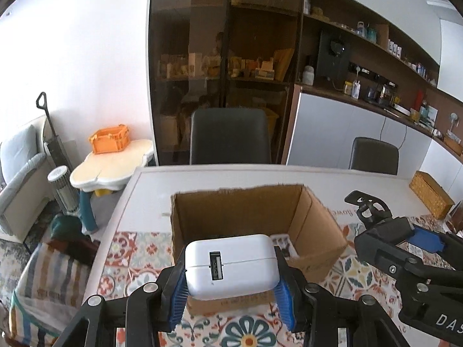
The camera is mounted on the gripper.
The white charger near (232, 265) appears at a camera distance of 8.6 cm.
The estimated length of the white charger near (232, 265) is 4.3 cm.
